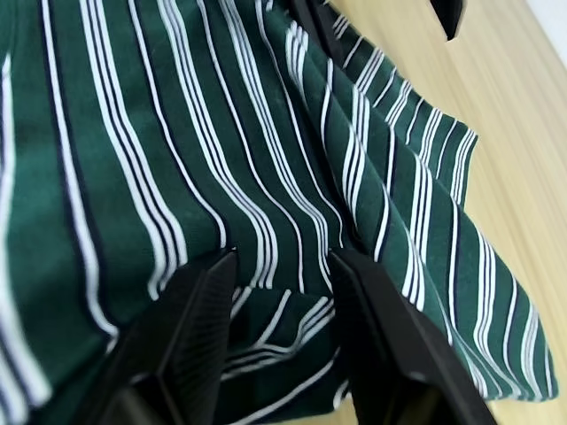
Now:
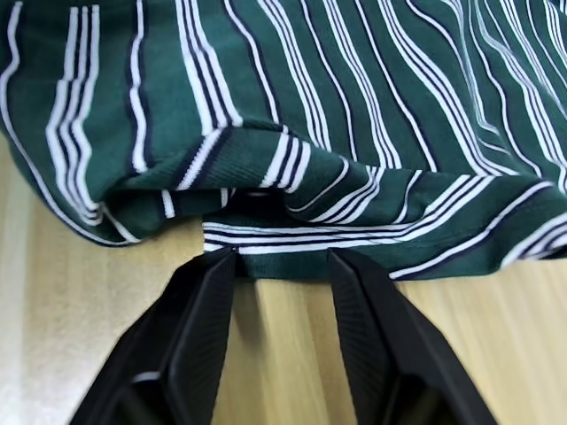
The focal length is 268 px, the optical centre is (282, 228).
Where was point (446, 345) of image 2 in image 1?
on the gripper
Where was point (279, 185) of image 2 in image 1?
moved
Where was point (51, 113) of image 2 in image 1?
out of view
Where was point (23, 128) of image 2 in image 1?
out of view
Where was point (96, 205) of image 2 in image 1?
out of view
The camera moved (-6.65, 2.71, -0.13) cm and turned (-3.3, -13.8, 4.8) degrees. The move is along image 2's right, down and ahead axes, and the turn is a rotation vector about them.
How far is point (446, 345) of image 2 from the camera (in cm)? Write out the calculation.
Match in image 1: it moves with the camera, so can't triangulate
Estimated depth ≈ 5.9 cm
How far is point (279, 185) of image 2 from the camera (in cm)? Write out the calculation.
Match in image 1: it moved, so can't triangulate
Estimated depth ≈ 9.1 cm
